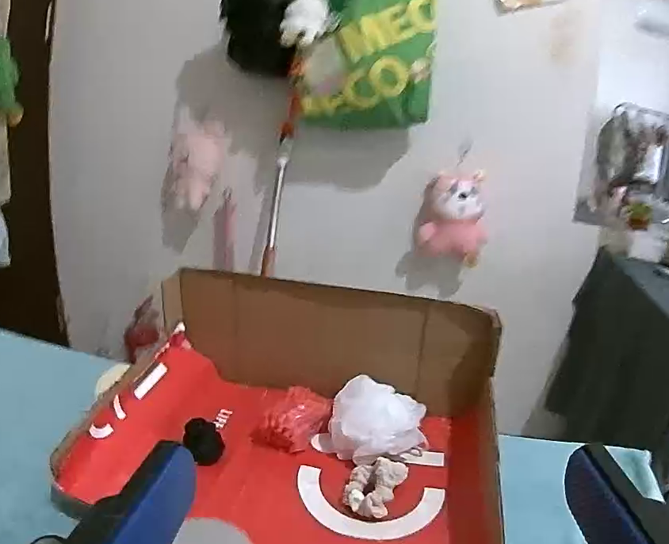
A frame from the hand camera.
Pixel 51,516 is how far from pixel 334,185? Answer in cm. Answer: 114 cm.
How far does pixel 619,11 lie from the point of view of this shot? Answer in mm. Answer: 1016 mm.
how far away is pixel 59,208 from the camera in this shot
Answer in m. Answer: 1.61 m.
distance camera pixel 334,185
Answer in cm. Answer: 136 cm.
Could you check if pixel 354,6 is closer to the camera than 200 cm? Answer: Yes.
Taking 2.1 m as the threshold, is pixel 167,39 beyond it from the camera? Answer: No.
